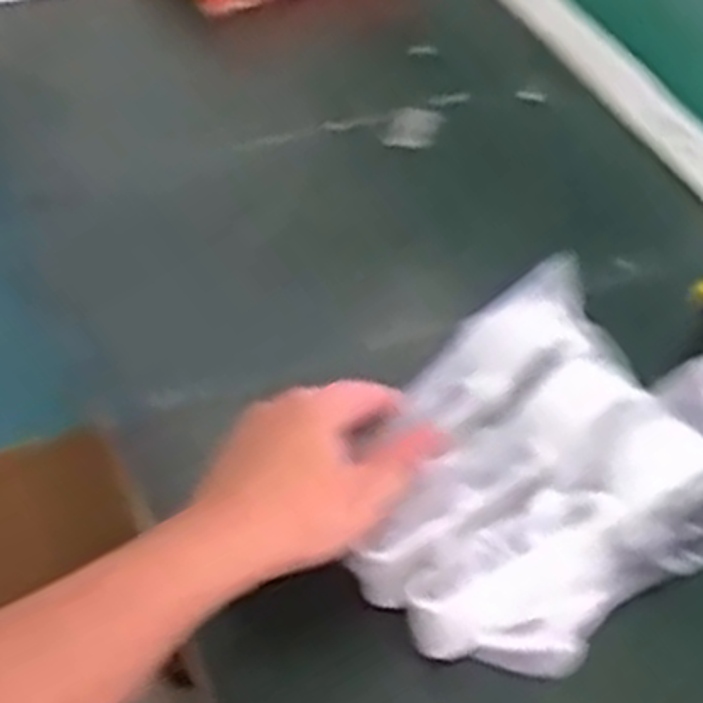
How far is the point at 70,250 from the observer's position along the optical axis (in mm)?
1535

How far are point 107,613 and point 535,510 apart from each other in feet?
0.625

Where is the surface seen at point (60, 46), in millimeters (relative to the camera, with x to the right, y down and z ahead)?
(-234, -248, 1138)

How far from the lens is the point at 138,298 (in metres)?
1.589

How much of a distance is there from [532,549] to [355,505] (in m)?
0.083

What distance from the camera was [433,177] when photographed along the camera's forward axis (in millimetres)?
1343

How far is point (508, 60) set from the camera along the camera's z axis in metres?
0.948

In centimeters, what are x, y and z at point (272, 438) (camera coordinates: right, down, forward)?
(-3.4, 3.9, 58.2)

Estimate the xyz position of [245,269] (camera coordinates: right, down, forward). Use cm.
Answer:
(-11.7, -9.1, 152.2)

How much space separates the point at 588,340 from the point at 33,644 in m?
0.307

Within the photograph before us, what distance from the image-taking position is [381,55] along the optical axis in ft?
3.595

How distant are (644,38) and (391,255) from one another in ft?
2.809

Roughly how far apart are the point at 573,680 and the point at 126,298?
1015 millimetres

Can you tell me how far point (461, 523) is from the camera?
1.931 feet

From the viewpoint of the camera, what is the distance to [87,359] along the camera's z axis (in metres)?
1.677

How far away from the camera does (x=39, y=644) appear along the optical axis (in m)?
0.513

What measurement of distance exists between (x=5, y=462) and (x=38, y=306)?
726mm

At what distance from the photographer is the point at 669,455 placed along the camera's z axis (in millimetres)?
591
